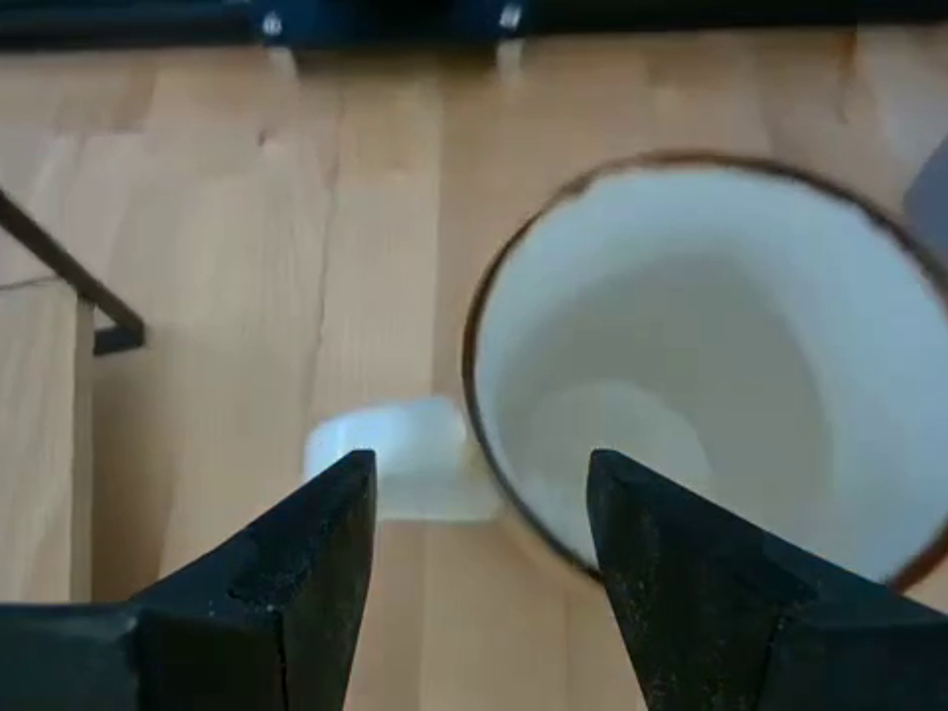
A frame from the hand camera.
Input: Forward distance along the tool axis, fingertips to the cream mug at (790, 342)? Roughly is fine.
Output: 5 centimetres
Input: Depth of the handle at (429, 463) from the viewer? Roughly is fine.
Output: 13 centimetres
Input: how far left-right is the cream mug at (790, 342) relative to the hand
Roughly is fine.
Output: Right by 8 centimetres
